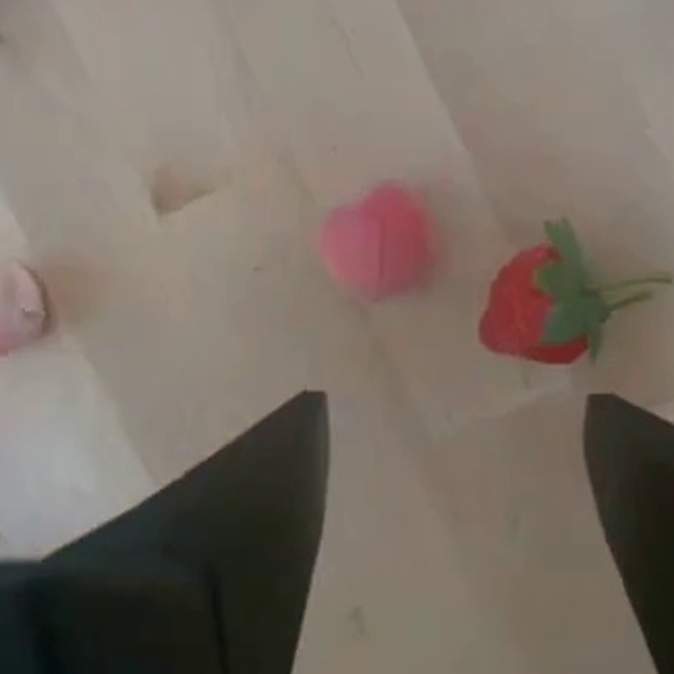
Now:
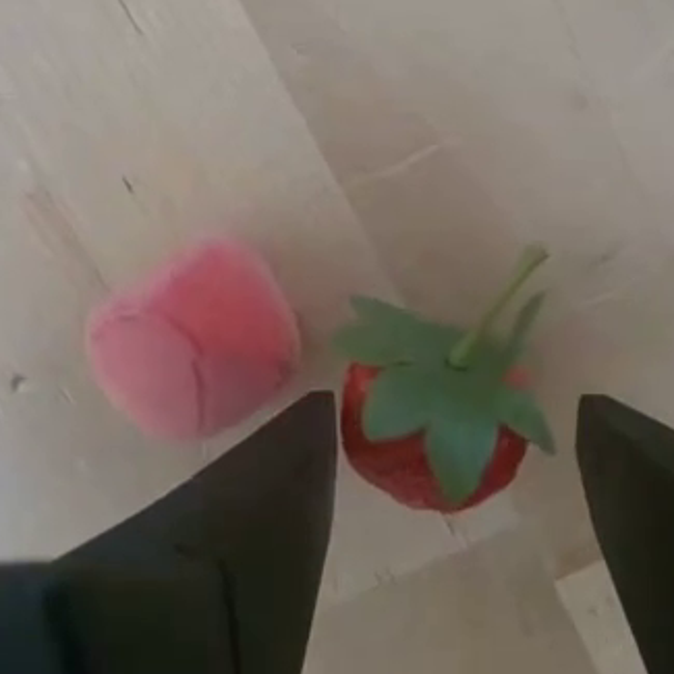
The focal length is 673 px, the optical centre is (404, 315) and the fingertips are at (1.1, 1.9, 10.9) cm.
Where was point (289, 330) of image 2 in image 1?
[433, 236]
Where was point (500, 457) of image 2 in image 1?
[572, 346]
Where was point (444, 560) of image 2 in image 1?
[519, 409]
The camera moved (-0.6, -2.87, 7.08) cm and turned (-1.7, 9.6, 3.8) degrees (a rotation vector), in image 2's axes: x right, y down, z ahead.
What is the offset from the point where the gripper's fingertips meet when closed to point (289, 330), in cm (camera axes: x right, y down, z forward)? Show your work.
In image 1: (433, 236)
Lens distortion: small
Without the rotation = (433, 236) rotated by (1.7, -9.6, -3.8) degrees = (314, 217)
Disparity in y = 217 − 330 = -113 px
Pixels from centre = 217 − 315 = -98 px
Depth = (focal length × move down − pixels from centre × move ahead) ÷ disparity = (673 × (-2.87) − (-98) × 7.08) ÷ (-113) = (-1931.51 − (-693.84)) ÷ (-113) = -1237.67 ÷ (-113) = 11.0 cm
Right of the camera = (x − centre x) × depth ÷ focal length = (289 − 404) × 11.0 ÷ 673 = -1.9 cm
Down from the camera = (y − centre y) × depth ÷ focal length = (330 − 315) × 11.0 ÷ 673 = 0.2 cm
Offset = (right, down, depth) − fingertips = (-1.9, 0.2, 11.0) − (1.1, 1.9, 10.9) = (-3.0, -1.7, 0.1) cm
Would closing now pinch that exact spot? maybe
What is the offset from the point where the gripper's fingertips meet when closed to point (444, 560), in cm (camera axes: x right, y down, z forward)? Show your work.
In image 1: (519, 409)
Lens distortion: small
Without the rotation = (519, 409) rotated by (1.7, -9.6, -3.8) degrees = (410, 383)
Disparity in y = 383 − 560 = -177 px
Pixels from centre = 383 − 315 = 68 px
Depth = (focal length × move down − pixels from centre × move ahead) ÷ disparity = (673 × (-2.87) − 68 × 7.08) ÷ (-177) = (-1931.51 − 481.44) ÷ (-177) = -2412.95 ÷ (-177) = 13.6 cm
Right of the camera = (x − centre x) × depth ÷ focal length = (444 − 404) × 13.6 ÷ 673 = 0.8 cm
Down from the camera = (y − centre y) × depth ÷ focal length = (560 − 315) × 13.6 ÷ 673 = 5.0 cm
Offset = (right, down, depth) − fingertips = (0.8, 5.0, 13.6) − (1.1, 1.9, 10.9) = (-0.3, 3.1, 2.7) cm
Would closing now pinch that exact spot? no
